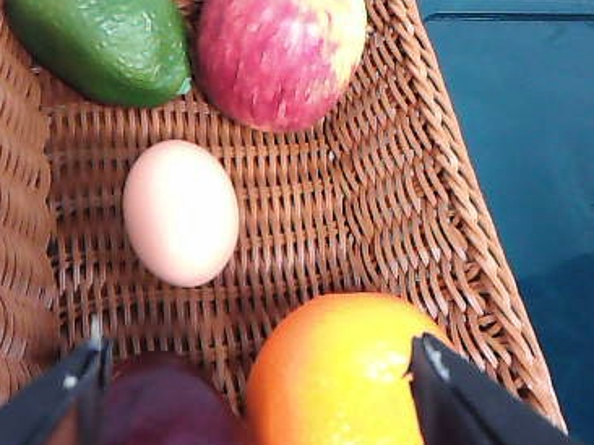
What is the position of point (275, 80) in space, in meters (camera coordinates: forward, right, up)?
(0.290, -0.009, 0.057)

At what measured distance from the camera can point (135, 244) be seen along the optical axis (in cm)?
27.6

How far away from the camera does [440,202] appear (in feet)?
0.985

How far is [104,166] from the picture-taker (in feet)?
1.018

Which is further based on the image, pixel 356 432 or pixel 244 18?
pixel 244 18

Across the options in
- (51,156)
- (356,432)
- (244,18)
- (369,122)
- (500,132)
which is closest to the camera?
(356,432)

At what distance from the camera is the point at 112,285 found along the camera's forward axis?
29.1 cm

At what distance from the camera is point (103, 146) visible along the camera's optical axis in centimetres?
31.4

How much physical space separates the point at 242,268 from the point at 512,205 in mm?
149

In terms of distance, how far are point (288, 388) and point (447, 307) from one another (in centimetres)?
8.3

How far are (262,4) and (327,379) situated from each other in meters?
0.143

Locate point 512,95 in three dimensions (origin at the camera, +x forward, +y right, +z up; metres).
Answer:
(0.407, 0.118, 0.070)

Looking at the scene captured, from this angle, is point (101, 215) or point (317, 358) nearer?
point (317, 358)

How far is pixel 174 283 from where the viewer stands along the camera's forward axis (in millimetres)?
274

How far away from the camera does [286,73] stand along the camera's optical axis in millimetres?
289

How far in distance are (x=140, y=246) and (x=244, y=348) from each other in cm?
6.0

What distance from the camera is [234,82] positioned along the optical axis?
29.6 cm

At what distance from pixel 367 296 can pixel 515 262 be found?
127 millimetres

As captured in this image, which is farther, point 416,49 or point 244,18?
point 416,49

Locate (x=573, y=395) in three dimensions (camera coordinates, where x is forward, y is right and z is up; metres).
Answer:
(0.341, 0.123, -0.077)

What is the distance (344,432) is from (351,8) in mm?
164

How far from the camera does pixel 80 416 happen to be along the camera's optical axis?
10.7 centimetres

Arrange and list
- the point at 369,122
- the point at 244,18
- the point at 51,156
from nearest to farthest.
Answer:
the point at 244,18 → the point at 51,156 → the point at 369,122
